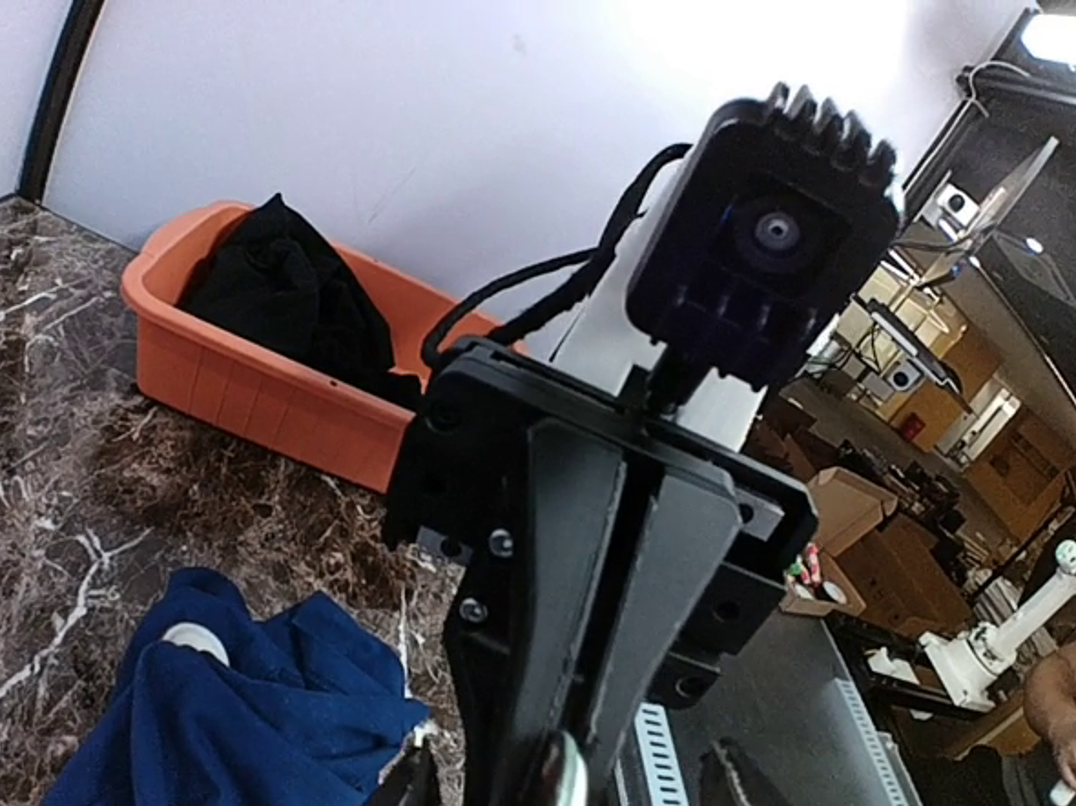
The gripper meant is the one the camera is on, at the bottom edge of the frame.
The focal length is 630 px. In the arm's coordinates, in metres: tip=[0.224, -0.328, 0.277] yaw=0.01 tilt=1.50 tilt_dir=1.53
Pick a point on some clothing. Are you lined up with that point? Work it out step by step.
Clothing: pixel (216, 766)
Going straight down, the gripper lands at: (573, 772)
Gap right in the picture ≈ -0.058 m
Gap up in the picture ≈ 0.073 m
Picture right, in the arm's axes = (cos(yaw), sin(yaw)) = (cos(0.01), sin(0.01)) = (1.000, 0.010)
Picture up, in the arm's axes = (-sin(yaw), cos(yaw)) = (-0.010, 1.000)
Move = gap right * picture right + gap up * picture up = -0.058 * (1.000, 0.010) + 0.073 * (-0.010, 1.000) = (-0.059, 0.072) m
New position = tip + move = (0.224, -0.328) + (-0.059, 0.072) = (0.165, -0.256) m
Distance to move = sqrt((-0.059)^2 + 0.072^2) = 0.093 m
Lined up (within 0.02 m)? 0.093 >= 0.02, so no
